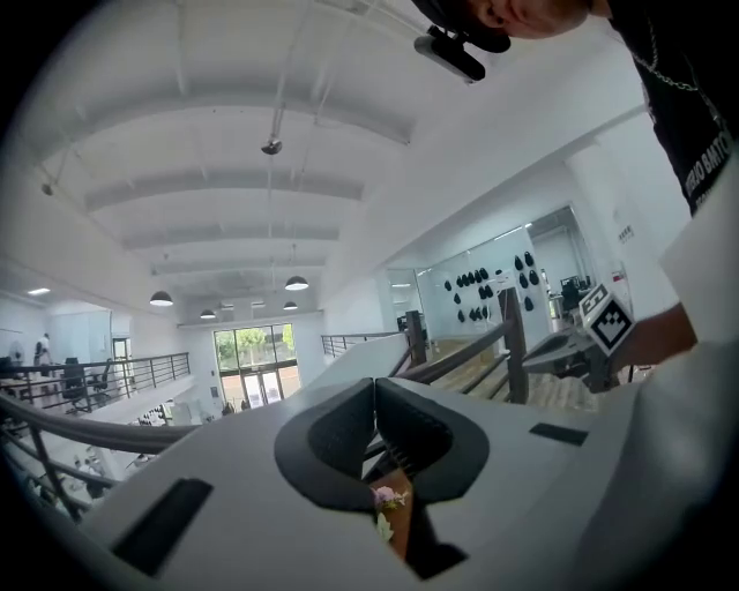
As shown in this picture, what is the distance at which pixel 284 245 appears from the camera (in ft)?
14.019

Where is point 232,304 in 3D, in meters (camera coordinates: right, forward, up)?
(-4.696, 5.017, -0.340)

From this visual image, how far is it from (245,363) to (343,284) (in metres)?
5.423

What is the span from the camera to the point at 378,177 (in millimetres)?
2715

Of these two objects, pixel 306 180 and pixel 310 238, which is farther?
pixel 310 238

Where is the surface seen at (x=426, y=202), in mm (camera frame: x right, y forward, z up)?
(679, 1927, 1119)

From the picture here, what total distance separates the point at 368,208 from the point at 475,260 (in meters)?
2.394

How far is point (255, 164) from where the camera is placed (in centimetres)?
198.0

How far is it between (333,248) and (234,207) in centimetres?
275.3

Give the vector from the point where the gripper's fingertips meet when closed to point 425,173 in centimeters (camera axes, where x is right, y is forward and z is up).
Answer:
(67.1, 175.5, 155.7)

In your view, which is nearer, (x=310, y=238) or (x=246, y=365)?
(x=310, y=238)

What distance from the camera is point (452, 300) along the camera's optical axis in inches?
150.69

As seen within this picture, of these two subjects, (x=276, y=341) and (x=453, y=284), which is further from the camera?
(x=276, y=341)

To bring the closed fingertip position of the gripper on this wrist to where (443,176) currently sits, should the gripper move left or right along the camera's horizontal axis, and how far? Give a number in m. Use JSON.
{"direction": "right", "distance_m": 0.812}

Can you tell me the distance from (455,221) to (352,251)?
2.405 meters

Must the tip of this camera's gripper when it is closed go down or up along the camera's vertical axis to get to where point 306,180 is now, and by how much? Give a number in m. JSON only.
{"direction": "up", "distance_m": 2.040}

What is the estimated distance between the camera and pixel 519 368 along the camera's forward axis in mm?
1135

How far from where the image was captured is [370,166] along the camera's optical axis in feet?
8.512

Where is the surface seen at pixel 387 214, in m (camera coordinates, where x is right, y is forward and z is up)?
(0.263, 2.621, 1.277)

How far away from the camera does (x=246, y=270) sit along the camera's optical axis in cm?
473.2

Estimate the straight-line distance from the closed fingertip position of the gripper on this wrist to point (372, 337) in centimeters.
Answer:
375.6

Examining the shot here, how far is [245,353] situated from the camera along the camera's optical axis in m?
5.868

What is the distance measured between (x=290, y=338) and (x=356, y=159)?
21.472 feet

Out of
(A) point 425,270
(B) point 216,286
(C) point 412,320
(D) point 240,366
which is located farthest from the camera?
(D) point 240,366

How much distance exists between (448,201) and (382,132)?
1304 mm

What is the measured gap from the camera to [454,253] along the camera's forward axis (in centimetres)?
357.1

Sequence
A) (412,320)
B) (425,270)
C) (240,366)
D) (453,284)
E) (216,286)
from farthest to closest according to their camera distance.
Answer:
(240,366) > (216,286) > (425,270) > (453,284) > (412,320)
